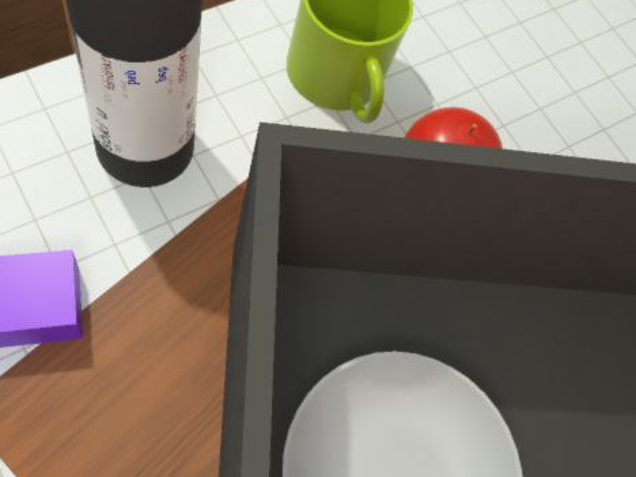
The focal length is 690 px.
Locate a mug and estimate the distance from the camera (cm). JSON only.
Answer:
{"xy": [354, 14], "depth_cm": 58.9}

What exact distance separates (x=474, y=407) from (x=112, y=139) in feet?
1.005

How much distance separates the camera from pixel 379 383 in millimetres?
473

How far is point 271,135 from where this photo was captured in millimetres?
356

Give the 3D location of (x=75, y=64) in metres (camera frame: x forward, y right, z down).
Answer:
(0.547, -0.195, -0.140)

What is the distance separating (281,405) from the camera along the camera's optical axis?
46.7 centimetres

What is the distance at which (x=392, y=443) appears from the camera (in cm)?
46.8

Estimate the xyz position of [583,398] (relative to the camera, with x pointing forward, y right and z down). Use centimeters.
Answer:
(51.3, 19.6, 11.8)

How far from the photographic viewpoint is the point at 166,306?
482 millimetres

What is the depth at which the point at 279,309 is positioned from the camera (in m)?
0.495

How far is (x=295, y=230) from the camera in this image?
452 millimetres

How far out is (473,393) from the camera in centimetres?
46.8

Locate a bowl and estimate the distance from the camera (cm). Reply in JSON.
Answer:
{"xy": [402, 473], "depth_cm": 46.1}
